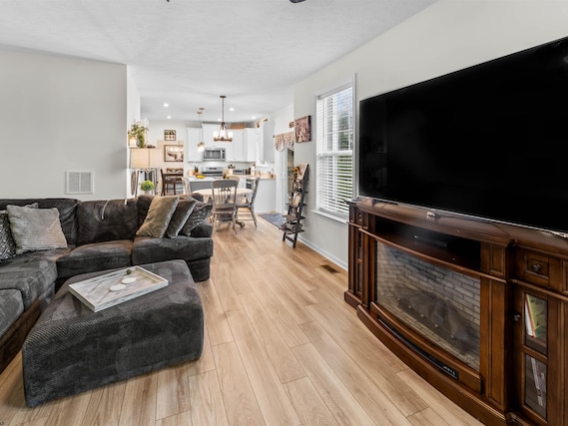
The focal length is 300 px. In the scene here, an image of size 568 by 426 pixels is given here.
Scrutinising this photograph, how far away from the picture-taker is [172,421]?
1.54 m

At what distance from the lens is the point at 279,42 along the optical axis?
326cm

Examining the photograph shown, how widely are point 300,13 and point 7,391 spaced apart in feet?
11.1

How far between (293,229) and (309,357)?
9.41ft

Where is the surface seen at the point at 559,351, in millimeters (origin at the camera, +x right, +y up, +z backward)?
(1137, -573, -1268)

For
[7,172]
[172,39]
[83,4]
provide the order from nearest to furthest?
1. [83,4]
2. [172,39]
3. [7,172]

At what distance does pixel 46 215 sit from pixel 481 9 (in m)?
4.14

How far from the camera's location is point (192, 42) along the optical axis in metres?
3.25

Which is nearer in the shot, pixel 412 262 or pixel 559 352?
pixel 559 352

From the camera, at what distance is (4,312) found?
1.85 m

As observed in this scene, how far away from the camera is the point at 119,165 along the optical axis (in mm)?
4163

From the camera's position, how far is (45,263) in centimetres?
258

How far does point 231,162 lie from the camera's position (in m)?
9.57

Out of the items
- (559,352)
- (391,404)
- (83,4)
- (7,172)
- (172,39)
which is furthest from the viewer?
(7,172)

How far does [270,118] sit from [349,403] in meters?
7.33

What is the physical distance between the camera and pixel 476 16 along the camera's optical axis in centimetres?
211

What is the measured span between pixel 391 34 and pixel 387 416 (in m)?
3.12

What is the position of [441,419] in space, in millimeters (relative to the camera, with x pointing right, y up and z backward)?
(815, -1070, -1582)

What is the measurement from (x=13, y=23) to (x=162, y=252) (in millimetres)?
2598

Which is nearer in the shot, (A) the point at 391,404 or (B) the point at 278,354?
(A) the point at 391,404

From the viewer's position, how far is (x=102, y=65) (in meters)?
3.97

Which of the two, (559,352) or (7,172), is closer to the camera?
(559,352)

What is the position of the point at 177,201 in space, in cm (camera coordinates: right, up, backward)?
(-125, 14, -352)
